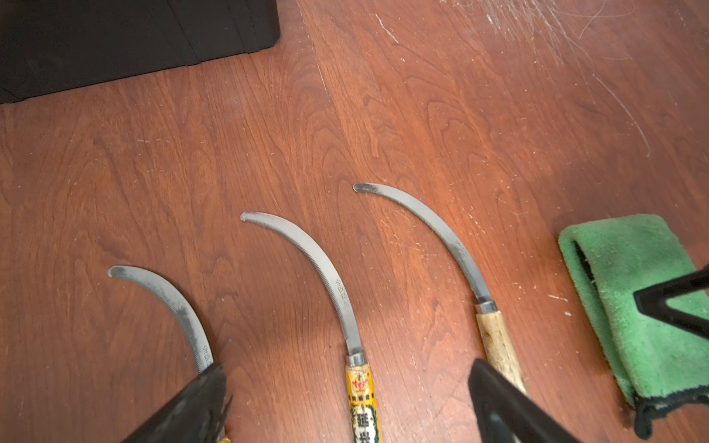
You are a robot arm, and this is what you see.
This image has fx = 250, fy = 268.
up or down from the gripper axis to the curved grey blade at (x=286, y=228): down
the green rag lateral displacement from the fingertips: right by 24.3 cm
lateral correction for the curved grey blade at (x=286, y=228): left
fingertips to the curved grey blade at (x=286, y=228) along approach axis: 15.4 cm
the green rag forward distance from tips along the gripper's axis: 12.3 cm
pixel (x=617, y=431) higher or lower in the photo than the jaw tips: lower
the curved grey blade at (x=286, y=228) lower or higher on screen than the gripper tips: higher
